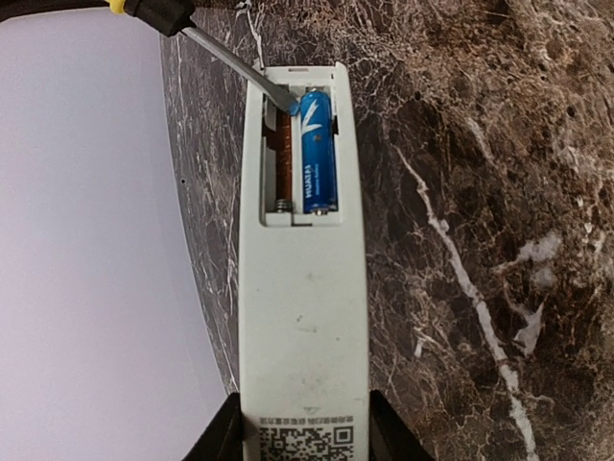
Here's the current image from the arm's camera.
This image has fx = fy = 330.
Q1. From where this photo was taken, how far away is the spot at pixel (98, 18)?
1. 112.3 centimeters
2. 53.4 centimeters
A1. 2.

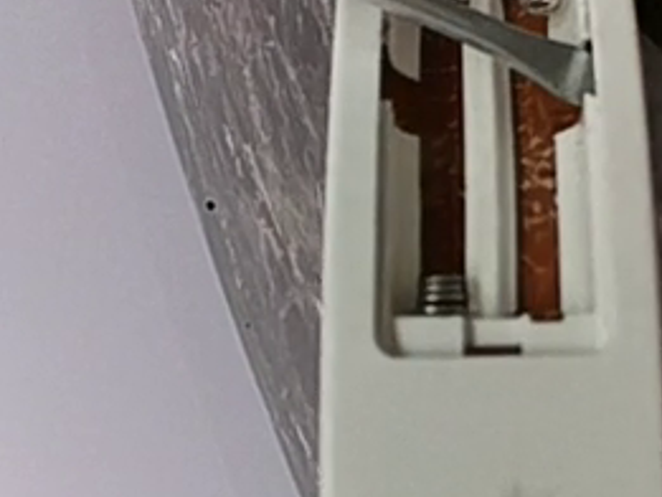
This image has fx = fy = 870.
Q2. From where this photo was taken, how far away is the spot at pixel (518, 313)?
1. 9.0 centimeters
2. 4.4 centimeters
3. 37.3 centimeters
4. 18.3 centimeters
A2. 1.

